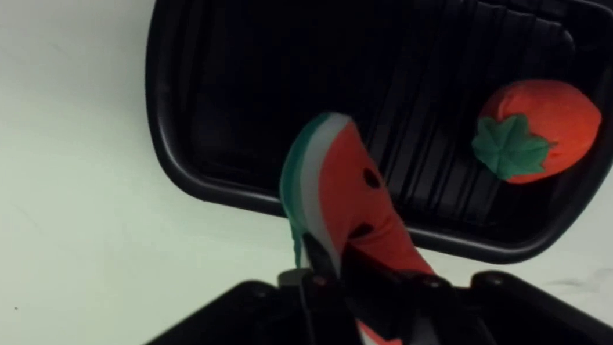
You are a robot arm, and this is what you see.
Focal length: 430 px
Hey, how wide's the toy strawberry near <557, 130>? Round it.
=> Roughly 5 centimeters
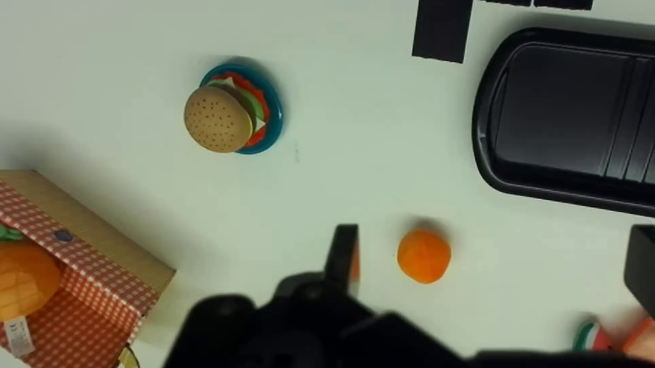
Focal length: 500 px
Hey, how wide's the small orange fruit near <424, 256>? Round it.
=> Roughly 5 centimeters
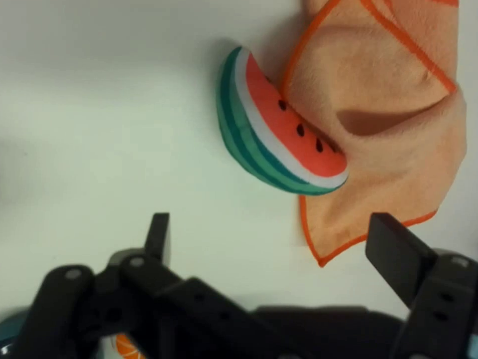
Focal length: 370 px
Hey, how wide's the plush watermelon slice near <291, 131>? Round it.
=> Roughly 5 centimeters
